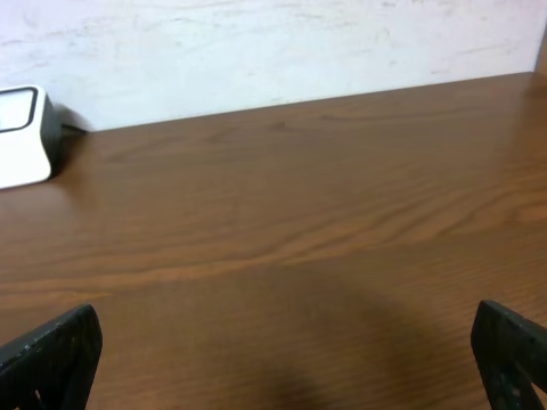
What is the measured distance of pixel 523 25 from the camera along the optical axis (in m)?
0.563

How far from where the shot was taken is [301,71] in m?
0.554

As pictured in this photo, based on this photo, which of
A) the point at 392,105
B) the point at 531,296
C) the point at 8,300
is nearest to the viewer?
the point at 531,296

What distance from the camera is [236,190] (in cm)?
41.1

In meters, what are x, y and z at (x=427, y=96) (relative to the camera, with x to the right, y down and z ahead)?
(0.244, -0.172, 0.575)

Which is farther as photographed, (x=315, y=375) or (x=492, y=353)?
(x=315, y=375)

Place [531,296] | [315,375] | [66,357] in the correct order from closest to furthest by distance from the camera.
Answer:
[66,357] < [315,375] < [531,296]

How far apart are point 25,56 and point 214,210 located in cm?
34.9

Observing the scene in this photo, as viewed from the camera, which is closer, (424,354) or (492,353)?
(492,353)

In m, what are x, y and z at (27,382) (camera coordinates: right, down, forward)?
(-0.045, 0.033, 0.069)

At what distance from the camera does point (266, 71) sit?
546 millimetres

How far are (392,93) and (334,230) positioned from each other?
0.352 meters

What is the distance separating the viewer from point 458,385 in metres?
0.221

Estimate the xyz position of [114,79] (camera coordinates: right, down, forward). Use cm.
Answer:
(-22.3, -17.7, 52.2)

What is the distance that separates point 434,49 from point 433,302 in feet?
1.476

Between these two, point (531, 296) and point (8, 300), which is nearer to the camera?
point (531, 296)

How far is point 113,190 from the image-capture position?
0.433 meters

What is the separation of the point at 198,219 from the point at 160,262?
64 mm

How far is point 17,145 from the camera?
420mm

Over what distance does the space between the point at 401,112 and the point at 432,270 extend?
1.031ft

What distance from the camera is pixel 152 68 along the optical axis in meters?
0.520

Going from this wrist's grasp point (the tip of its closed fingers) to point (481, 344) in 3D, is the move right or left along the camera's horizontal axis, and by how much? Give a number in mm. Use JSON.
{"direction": "right", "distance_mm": 50}

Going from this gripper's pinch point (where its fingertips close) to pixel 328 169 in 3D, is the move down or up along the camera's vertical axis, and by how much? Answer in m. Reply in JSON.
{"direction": "up", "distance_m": 0.076}

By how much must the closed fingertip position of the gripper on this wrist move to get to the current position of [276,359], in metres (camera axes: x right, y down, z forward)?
(0.000, 0.068, 0.151)

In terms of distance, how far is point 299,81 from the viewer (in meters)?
0.563

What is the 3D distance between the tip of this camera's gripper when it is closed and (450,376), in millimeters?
184

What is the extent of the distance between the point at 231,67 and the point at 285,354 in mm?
421
